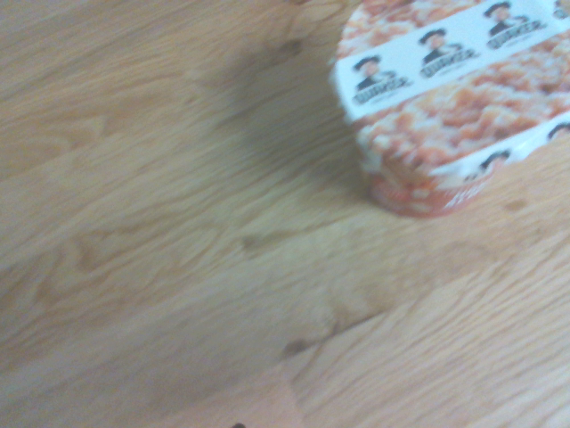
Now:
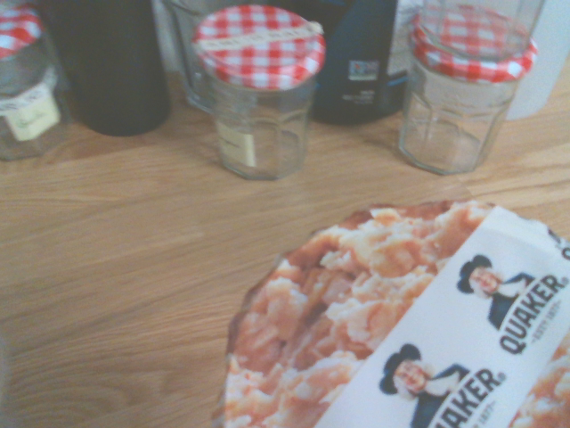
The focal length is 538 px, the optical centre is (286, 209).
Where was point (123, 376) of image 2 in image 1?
[43, 128]
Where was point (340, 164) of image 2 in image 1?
out of view
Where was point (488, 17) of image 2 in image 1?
out of view
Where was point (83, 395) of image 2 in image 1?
[9, 148]
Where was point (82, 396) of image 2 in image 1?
[8, 149]
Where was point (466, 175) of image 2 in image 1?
out of view
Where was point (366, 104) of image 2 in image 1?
out of view
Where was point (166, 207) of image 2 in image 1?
out of view
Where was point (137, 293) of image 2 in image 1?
[48, 52]
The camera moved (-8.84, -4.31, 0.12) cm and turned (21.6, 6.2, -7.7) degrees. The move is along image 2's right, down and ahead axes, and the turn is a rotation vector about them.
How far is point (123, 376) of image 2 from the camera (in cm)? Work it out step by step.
In image 1: (43, 128)
Lens distortion: small
Without the rotation = (43, 128) rotated by (-21.6, -6.2, 7.7) degrees = (-32, 296)
Disparity in x = -32 - 123 = -155 px
Pixels from centre = -32 - 286 = -318 px
Depth = (focal length * move right - pixels from centre * move ahead) / disparity = (538 * (-8.84) - (-318) * 0.12) / (-155) = (-4755.92 - (-38.16)) / (-155) = -4717.76 / (-155) = 30.4 cm
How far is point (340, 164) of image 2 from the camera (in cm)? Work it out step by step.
In image 1: out of view, so can't triangulate
Estimated depth: about 43.7 cm
